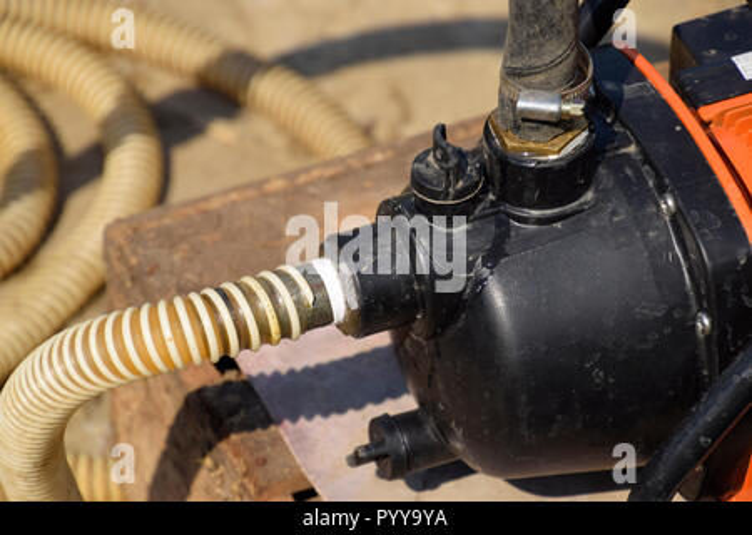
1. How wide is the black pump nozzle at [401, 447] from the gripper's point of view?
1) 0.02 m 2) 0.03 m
2
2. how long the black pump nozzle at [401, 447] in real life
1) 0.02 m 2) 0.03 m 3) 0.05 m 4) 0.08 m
3
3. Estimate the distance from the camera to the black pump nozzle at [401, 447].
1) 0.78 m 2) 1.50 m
1
